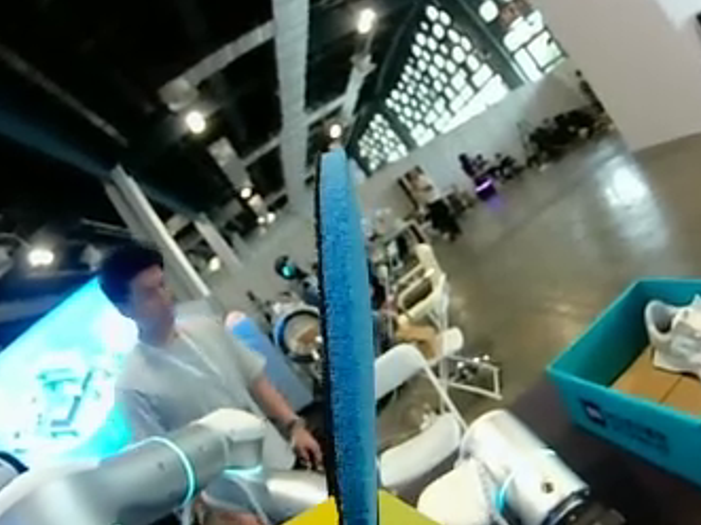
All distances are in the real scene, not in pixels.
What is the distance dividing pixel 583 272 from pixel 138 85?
584.8 cm

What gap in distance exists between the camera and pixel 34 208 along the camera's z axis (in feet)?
17.576

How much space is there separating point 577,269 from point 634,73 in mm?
3357

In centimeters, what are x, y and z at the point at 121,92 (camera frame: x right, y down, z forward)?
(-311.0, -244.9, 526.1)

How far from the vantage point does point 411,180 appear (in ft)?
25.748

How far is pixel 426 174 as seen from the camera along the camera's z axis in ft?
26.263

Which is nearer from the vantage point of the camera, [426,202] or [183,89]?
[183,89]

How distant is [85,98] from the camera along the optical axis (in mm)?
4871

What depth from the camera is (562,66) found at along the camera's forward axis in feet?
20.251

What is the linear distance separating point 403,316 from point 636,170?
3832mm

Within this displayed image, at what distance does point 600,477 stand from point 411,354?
54.34 inches

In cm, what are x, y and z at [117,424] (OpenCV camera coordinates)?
(-99.1, 64.5, 160.2)

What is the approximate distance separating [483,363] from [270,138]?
6486mm

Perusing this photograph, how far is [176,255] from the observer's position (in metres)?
6.645

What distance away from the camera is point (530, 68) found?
6.529 m

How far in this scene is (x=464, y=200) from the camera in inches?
301.98

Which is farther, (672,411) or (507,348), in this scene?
(507,348)

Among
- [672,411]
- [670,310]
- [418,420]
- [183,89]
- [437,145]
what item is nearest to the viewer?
[672,411]

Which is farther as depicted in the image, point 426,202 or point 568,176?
point 426,202

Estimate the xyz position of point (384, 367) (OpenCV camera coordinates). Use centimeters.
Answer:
(15.2, 46.7, 195.2)

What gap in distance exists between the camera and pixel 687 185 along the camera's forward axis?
10.681 ft

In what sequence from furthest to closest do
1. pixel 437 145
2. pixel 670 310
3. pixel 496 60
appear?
pixel 437 145 → pixel 496 60 → pixel 670 310

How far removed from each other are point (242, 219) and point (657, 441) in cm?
804.2
